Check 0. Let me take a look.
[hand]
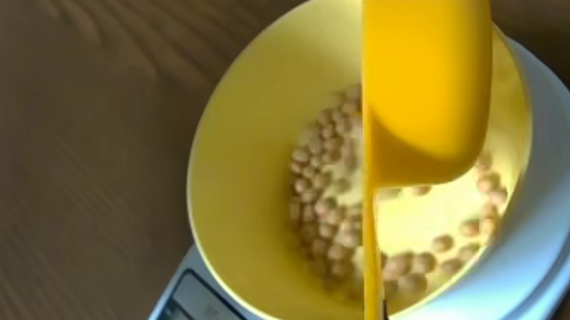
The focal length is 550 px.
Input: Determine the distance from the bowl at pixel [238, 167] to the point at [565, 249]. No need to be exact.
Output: 5 inches
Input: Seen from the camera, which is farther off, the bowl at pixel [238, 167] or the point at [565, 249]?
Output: The bowl at pixel [238, 167]
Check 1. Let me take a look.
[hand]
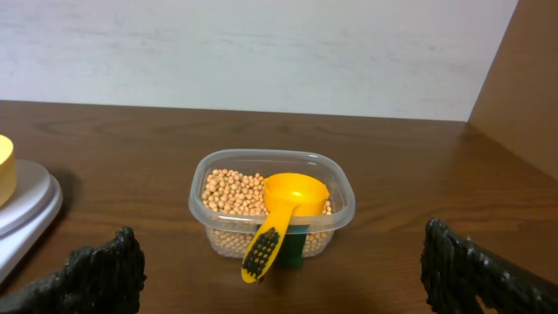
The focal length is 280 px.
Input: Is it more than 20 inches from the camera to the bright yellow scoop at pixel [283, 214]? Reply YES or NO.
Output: NO
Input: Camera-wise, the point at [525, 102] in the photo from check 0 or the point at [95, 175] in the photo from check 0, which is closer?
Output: The point at [525, 102] in the photo from check 0
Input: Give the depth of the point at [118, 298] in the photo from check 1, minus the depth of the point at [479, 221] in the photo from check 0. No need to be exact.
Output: -4 inches
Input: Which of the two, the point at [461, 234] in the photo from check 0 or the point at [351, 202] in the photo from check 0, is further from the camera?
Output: The point at [351, 202] in the photo from check 0
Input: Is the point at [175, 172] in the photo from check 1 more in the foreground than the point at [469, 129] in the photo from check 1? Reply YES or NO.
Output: YES
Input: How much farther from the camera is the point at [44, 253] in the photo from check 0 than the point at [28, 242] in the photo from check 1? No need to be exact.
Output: 4 inches
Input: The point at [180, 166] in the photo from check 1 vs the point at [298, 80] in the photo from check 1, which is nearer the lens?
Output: The point at [180, 166] in the photo from check 1
